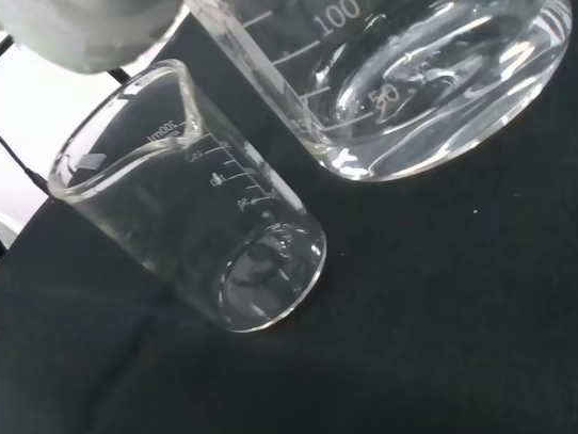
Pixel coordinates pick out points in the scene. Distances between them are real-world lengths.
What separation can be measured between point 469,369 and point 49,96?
1114 millimetres

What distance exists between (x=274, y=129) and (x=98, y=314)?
143 millimetres

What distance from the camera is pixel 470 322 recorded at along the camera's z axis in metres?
0.216

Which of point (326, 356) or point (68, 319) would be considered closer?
point (326, 356)

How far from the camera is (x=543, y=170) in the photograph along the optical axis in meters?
0.241

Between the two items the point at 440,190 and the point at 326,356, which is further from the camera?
the point at 440,190

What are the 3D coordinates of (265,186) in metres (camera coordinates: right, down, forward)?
(-0.010, -0.012, 0.258)

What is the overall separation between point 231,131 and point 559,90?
132mm

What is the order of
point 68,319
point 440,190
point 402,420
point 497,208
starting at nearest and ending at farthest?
1. point 402,420
2. point 497,208
3. point 440,190
4. point 68,319

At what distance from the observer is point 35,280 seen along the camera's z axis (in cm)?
43.6

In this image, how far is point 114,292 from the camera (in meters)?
0.365

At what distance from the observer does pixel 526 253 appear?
0.221m

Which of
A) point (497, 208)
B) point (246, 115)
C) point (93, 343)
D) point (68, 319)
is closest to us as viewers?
point (497, 208)

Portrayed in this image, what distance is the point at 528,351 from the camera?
198mm

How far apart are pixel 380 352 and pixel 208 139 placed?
0.316 ft

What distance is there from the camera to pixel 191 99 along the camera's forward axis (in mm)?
225

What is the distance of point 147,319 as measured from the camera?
32.8cm

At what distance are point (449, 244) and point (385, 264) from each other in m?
0.026

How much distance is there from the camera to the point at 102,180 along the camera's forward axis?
0.217m

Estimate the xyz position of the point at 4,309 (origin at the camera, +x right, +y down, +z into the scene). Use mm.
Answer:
(-188, 62, 434)

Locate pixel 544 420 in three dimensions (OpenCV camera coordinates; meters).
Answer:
(0.070, 0.056, 0.183)

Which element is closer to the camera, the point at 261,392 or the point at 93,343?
the point at 261,392
